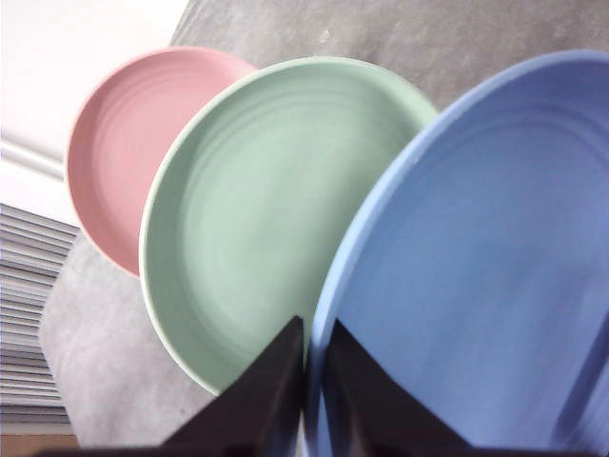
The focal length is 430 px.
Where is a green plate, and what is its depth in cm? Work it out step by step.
Pixel: (261, 185)
Edge pixels: (170, 353), (346, 59)
Apparent size = √((346 − 170)² + (353 − 59)²) = 343 px
Actual size ≈ 17.2 cm
Depth = focal length × actual size / apparent size = 430 × 17.2 / 343 = 21.6 cm
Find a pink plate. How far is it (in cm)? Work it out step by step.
Pixel: (127, 124)
Edge pixels: (86, 232), (192, 48)
Apparent size = √((192 − 86)² + (232 − 48)²) = 212 px
Actual size ≈ 16.6 cm
Depth = focal length × actual size / apparent size = 430 × 16.6 / 212 = 33.7 cm
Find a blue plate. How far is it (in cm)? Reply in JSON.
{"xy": [468, 278], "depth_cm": 14.9}
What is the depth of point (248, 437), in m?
0.069
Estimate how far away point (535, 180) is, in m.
0.150
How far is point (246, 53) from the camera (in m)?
0.591
